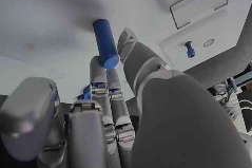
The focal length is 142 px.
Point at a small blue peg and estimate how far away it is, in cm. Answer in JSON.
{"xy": [104, 41], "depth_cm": 11.7}
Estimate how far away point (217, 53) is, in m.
0.32
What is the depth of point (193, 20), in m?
0.18
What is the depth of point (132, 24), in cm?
15.8
